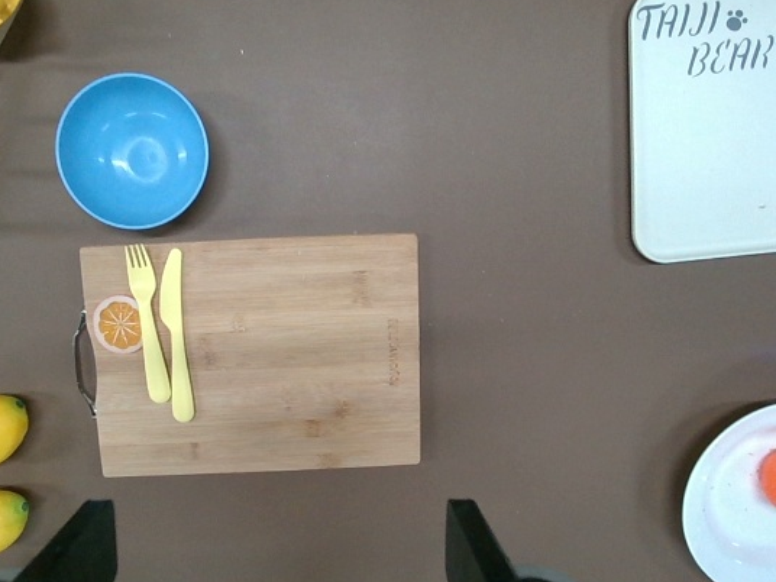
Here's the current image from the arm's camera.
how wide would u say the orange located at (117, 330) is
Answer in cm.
Roughly 4.6 centimeters.

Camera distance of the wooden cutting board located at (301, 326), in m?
Estimated at 0.557 meters.

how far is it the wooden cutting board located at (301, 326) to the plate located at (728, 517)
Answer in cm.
Approximately 50.6 centimeters.

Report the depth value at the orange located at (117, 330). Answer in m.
0.553 meters from the camera.

